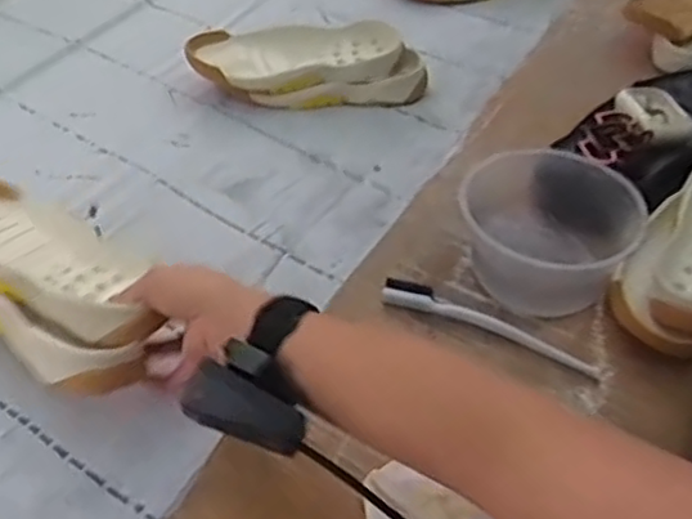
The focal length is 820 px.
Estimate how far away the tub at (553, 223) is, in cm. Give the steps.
Edge pixels: (460, 213), (647, 213)
Physical size across the view ≈ 14.6 cm
Size in the image = 647 - 460 = 187 px
Depth = focal length × physical size / size in the image = 820 × 14.6 / 187 = 64.0 cm
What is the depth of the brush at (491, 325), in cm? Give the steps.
Edge pixels: (381, 290), (598, 370)
Physical size across the view ≈ 17.7 cm
Size in the image = √((598 - 381)² + (370 - 290)²) = 231 px
Depth = focal length × physical size / size in the image = 820 × 17.7 / 231 = 62.8 cm
